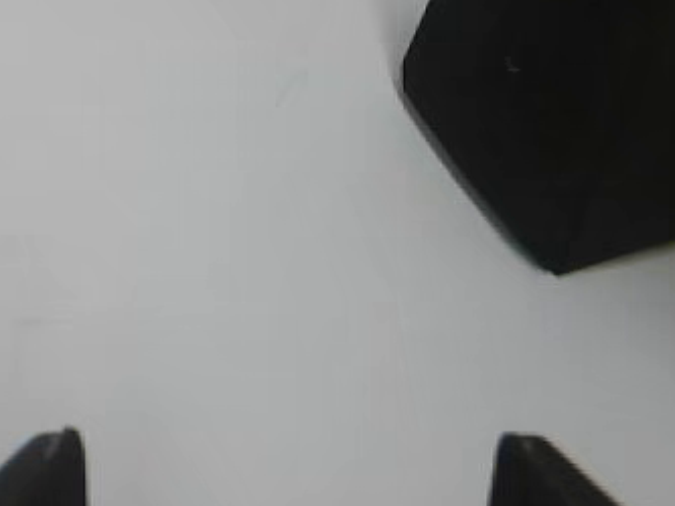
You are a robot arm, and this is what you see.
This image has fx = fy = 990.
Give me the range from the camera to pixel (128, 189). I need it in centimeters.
Approximately 48.9 centimeters

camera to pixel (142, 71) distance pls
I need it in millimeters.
Approximately 553 millimeters

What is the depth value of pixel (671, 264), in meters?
Approximately 0.497 meters

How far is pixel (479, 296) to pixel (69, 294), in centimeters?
Approximately 18.8 centimeters

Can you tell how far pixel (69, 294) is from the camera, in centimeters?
Approximately 44.0 centimeters

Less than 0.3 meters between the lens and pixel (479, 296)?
No

